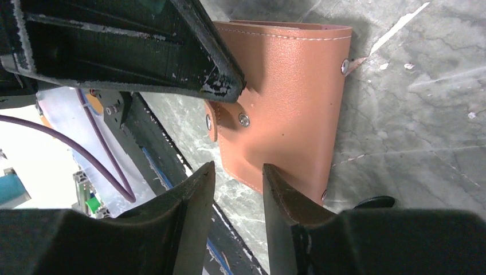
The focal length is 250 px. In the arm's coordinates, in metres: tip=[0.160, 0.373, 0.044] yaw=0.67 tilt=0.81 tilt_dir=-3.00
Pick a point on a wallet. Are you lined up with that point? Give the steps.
Wallet: pixel (275, 128)
Going straight down, the gripper lands at: (250, 159)
Offset right in the picture ~ 0.019 m
Offset up in the picture ~ 0.029 m
Picture right, in the arm's axes = (cos(yaw), sin(yaw)) = (cos(0.67), sin(0.67)) = (0.784, 0.621)
Picture up, in the arm's axes = (-sin(yaw), cos(yaw)) = (-0.621, 0.784)
Move = offset right * picture right + offset up * picture up = 0.019 * (0.784, 0.621) + 0.029 * (-0.621, 0.784) = (-0.003, 0.035) m
Goal = tip + move = (0.160, 0.373) + (-0.003, 0.035) = (0.157, 0.408) m
Distance to move = sqrt((-0.003)**2 + 0.035**2) = 0.035 m
Lined up (within 0.02 m)? 0.035 >= 0.02, so no
